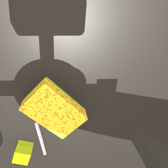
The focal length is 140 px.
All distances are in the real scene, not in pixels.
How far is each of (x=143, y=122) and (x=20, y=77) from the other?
0.24 m

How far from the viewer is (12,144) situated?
25.2 cm

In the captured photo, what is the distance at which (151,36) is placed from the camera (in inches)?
7.97

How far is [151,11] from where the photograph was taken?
0.19 metres

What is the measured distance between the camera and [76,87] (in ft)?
0.72

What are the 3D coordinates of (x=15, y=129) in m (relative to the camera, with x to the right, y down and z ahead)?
(-0.125, 0.083, 0.237)

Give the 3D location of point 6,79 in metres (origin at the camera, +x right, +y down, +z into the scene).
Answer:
(-0.117, -0.007, 0.194)

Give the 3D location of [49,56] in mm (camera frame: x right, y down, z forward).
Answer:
(-50, -39, 191)

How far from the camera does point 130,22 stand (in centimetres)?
18.9

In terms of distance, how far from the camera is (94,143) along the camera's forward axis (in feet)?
0.92

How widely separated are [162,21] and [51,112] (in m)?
0.20

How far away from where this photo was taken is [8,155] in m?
0.26

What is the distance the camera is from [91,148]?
28.6 cm

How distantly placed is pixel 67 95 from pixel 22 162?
0.15 metres

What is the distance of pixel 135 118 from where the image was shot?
26.6cm
